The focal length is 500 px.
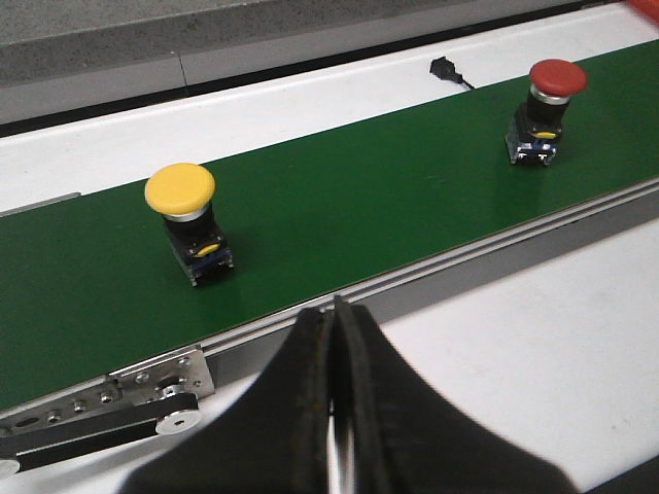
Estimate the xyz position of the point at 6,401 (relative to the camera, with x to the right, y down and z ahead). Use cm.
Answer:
(-17.7, 9.7, 27.8)

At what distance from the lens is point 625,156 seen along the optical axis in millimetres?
400

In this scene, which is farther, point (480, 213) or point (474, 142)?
point (474, 142)

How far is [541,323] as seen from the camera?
38.5 cm

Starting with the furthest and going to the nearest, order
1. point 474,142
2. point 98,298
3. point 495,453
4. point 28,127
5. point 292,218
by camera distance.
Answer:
point 28,127, point 474,142, point 292,218, point 98,298, point 495,453

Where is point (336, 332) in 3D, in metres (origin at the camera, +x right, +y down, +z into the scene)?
(0.001, 0.025, 0.115)

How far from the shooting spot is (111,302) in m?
0.319

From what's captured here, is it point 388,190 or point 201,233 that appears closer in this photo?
point 201,233

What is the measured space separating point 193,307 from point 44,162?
0.283 metres

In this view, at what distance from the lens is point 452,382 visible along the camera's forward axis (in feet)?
1.169

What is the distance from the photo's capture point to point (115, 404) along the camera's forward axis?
30.2 cm

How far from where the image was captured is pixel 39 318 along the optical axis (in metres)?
0.311

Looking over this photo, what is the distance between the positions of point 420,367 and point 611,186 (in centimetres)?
19.6

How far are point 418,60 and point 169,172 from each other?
0.416 m

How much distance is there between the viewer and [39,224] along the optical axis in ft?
1.176

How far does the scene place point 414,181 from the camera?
0.385m

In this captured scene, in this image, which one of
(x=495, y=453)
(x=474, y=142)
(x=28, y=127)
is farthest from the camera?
(x=28, y=127)

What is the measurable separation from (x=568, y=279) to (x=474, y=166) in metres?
0.122

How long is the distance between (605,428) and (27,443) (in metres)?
0.350

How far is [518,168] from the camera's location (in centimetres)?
39.2

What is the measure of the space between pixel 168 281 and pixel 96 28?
0.281 m

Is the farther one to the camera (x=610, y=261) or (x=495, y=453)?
(x=610, y=261)

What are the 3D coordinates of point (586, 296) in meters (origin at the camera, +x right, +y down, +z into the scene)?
(0.201, 0.057, 0.400)
